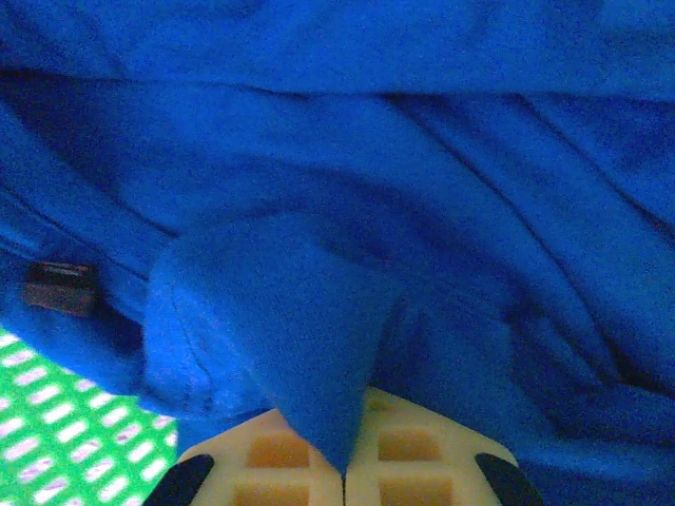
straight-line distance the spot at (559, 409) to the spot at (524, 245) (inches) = 1.7
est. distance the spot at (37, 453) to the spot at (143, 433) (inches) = 1.1
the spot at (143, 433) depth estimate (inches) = 5.2
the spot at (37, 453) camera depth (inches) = 4.7
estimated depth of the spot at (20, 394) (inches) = 4.8
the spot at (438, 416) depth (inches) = 2.9
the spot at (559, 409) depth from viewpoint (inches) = 4.1
